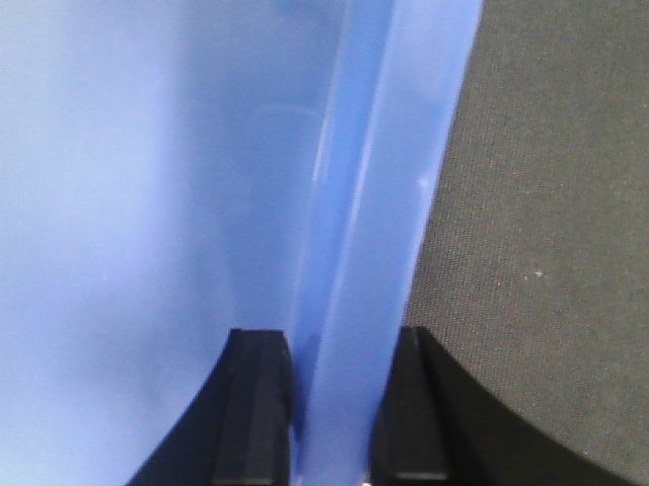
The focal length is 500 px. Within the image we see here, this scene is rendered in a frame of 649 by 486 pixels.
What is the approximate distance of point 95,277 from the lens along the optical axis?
0.453ft

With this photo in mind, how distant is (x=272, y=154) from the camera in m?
0.142

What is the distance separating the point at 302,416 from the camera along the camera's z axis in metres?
0.096

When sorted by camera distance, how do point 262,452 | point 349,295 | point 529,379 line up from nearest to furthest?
point 262,452 < point 349,295 < point 529,379

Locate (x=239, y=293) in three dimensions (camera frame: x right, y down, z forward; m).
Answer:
(-0.025, 0.019, 0.146)

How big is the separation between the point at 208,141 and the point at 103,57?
3.4cm

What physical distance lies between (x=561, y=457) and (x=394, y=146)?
0.179 ft

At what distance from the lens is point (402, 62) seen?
0.091 m

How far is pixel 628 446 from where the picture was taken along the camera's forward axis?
0.258 metres

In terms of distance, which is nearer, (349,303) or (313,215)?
(349,303)

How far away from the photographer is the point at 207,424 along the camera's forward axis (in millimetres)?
77

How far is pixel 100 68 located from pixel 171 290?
0.062 meters

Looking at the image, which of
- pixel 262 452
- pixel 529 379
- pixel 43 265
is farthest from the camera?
pixel 529 379

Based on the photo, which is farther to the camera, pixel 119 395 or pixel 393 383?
pixel 119 395

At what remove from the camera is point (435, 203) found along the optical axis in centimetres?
19.2

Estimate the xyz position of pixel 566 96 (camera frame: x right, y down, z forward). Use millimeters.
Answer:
(118, -63, 246)

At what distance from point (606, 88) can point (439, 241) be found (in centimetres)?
12.9

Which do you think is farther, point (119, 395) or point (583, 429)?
point (583, 429)

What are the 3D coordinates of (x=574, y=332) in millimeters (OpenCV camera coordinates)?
(125, 53, 252)

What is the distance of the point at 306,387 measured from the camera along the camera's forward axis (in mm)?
98

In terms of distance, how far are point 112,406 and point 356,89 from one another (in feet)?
0.366

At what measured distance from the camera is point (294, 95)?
14.1cm
